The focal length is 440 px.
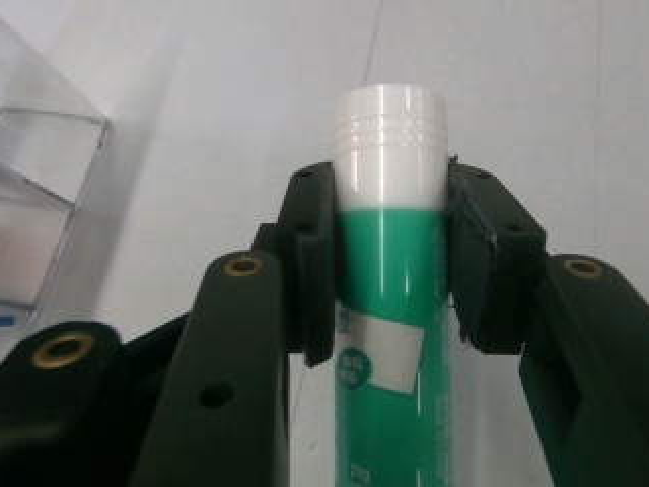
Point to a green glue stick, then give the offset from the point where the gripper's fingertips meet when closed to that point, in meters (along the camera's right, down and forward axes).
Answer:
(394,295), offset (-0.001, 0.014, -0.027)

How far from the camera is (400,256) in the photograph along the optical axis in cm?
8.0

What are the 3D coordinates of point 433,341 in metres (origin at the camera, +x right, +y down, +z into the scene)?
(0.020, 0.018, 0.080)

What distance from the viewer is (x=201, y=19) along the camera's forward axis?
207mm

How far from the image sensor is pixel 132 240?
0.175m

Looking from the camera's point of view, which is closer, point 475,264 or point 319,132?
point 475,264

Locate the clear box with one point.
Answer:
(7, 183)

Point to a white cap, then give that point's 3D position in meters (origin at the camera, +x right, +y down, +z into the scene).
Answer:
[392, 147], at (0.013, -0.019, 0.085)

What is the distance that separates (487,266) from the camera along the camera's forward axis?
0.241ft

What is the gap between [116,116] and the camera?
0.196 m

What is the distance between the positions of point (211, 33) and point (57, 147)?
0.083m

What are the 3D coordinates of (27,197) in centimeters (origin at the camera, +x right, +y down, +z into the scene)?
(-10.5, -1.6, 16.4)

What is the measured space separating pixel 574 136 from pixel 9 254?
20.7 centimetres

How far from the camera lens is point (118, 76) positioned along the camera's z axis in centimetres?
20.3

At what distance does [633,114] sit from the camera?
0.157 metres

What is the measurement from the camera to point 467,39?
180 millimetres

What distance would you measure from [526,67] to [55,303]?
0.204 meters

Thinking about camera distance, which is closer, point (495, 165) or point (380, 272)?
point (380, 272)

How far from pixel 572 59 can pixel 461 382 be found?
135mm

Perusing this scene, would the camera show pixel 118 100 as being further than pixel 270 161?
Yes
